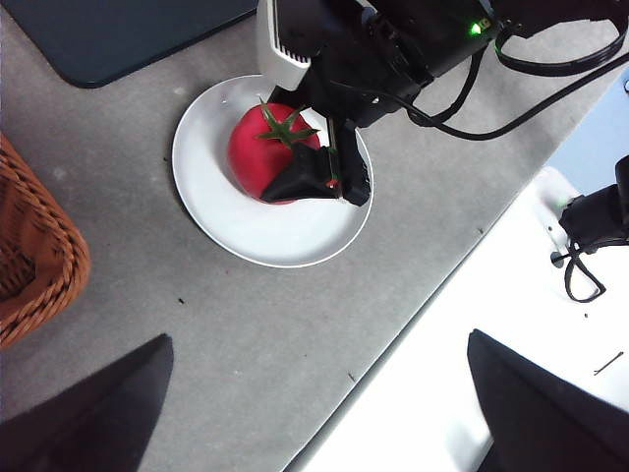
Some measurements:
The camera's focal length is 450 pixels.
Input: Is the right half of the image free of the part of the wicker basket seen at (44, 256)? Answer in JSON.
Output: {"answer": "yes"}
Input: If the gripper must avoid moving toward the tomato seen at (258, 151), should it shift left or right in the camera image? Answer in JSON.
Output: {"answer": "right"}
